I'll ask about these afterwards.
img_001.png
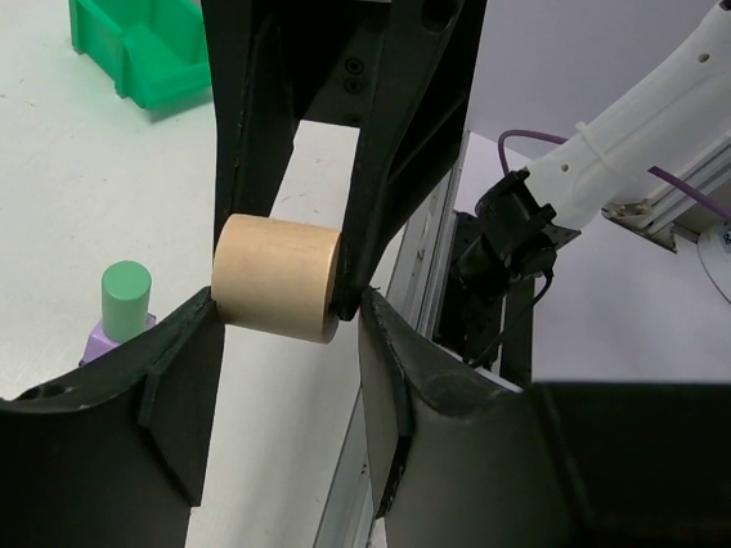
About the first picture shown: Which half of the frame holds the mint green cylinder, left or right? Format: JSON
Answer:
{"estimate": "left"}
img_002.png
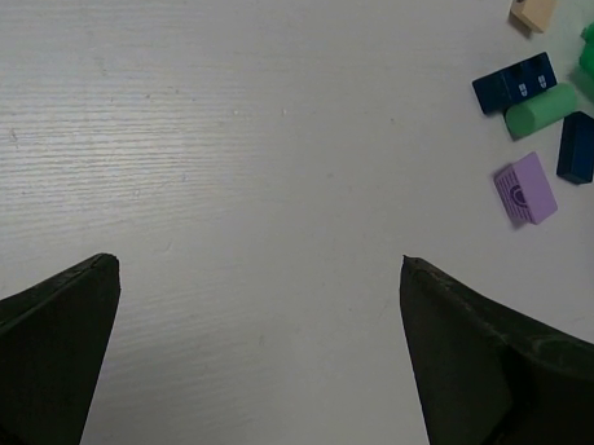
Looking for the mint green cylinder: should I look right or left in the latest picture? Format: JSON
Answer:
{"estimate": "right"}
